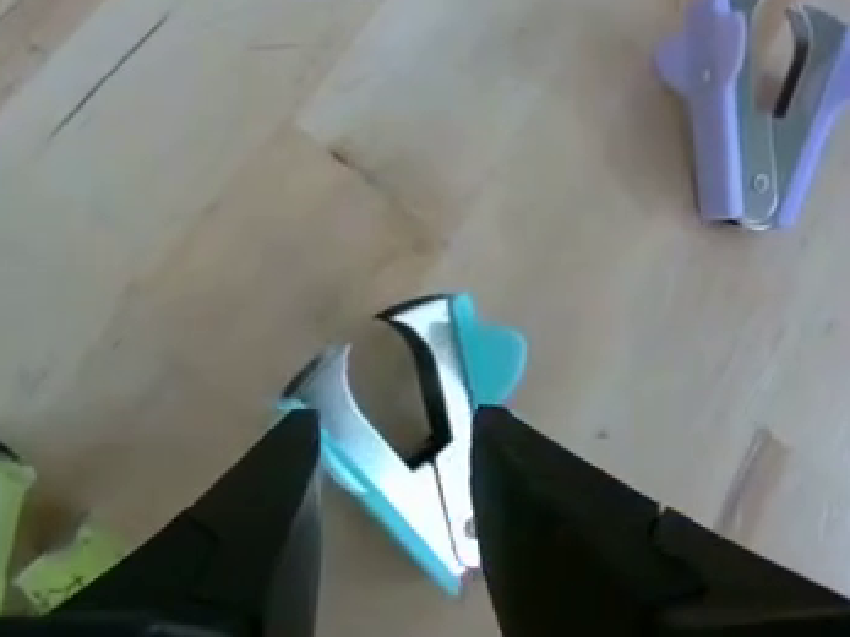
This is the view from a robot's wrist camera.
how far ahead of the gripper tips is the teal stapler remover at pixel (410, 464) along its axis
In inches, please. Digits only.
1.7
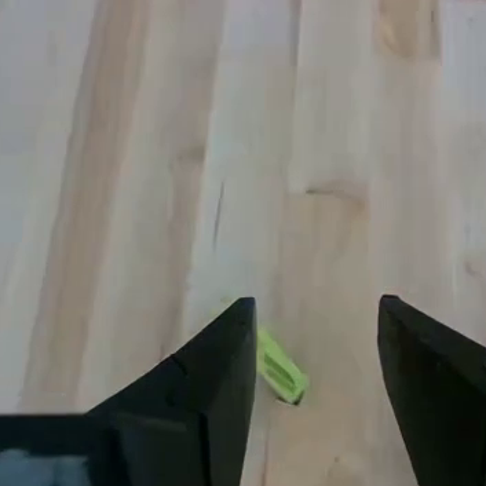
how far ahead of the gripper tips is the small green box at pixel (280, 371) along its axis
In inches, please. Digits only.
2.4
